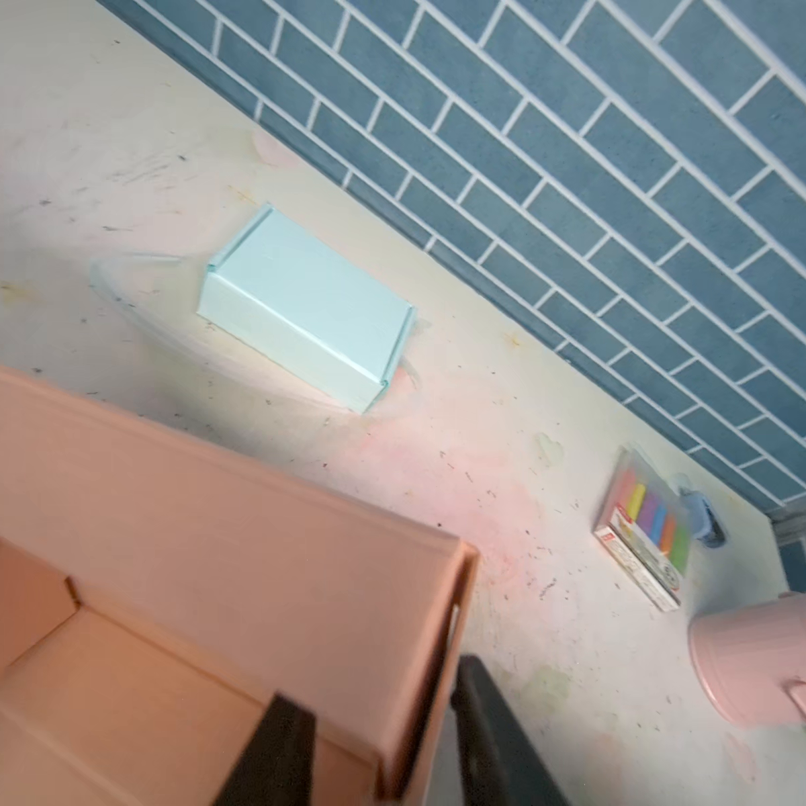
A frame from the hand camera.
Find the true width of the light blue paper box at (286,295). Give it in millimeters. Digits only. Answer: 108
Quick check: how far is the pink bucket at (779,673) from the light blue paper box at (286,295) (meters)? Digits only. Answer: 0.490
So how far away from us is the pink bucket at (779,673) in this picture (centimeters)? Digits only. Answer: 37.3
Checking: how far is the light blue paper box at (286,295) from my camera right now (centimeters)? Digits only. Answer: 34.6
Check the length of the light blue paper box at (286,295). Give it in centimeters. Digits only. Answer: 15.6
